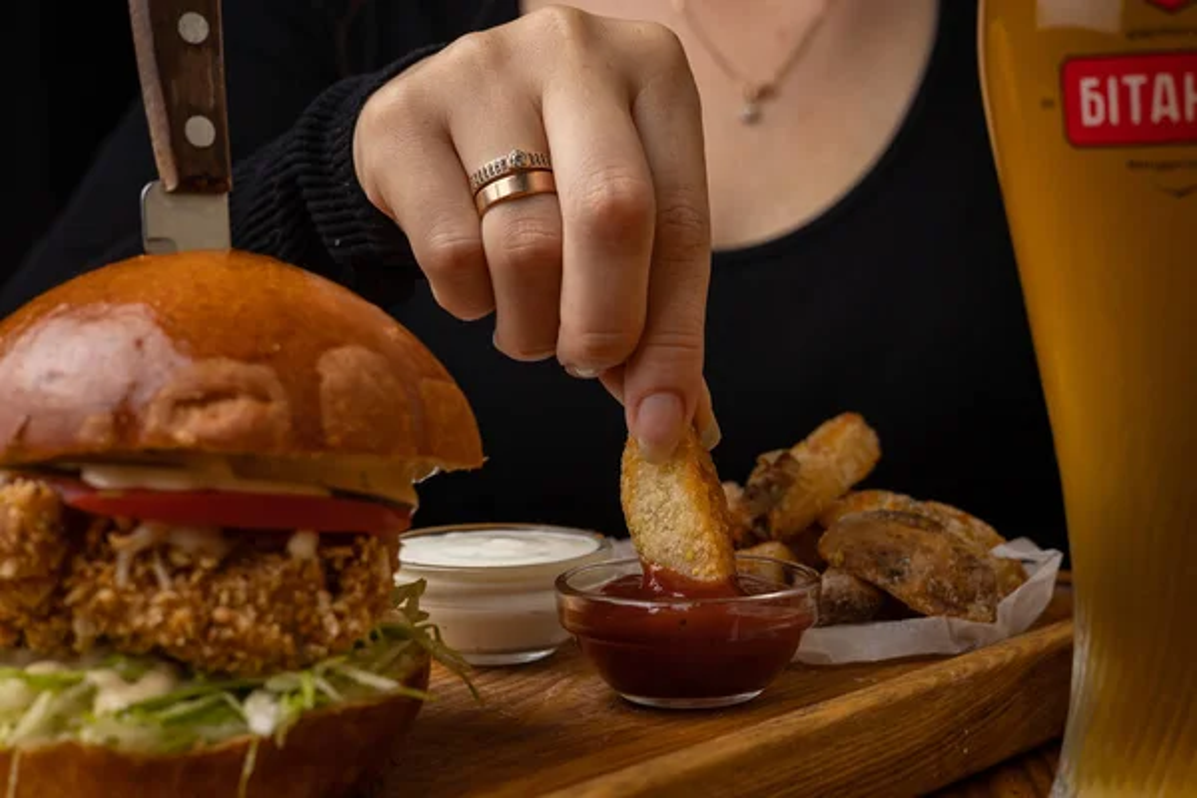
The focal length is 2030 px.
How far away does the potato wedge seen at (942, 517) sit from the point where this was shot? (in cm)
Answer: 59.3 centimeters.
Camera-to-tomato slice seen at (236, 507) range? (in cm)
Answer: 41.9 centimeters.
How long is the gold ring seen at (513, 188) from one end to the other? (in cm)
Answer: 1.9 centimeters.
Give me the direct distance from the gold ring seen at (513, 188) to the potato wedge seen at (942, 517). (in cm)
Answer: 19.3 centimeters.
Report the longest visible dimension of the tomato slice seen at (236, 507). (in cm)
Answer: 7.6 centimeters.
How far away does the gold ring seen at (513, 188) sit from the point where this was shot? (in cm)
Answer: 46.6 centimeters.
